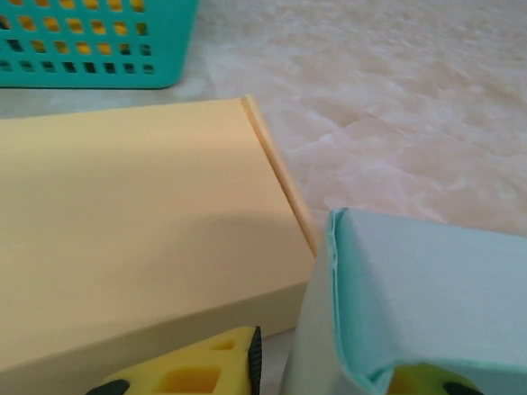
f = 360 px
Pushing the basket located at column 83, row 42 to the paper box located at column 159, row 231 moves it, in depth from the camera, closer
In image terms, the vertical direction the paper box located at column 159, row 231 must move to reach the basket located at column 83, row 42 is up.
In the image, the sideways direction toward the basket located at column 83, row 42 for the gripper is left.
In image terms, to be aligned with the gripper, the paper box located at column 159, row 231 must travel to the right.
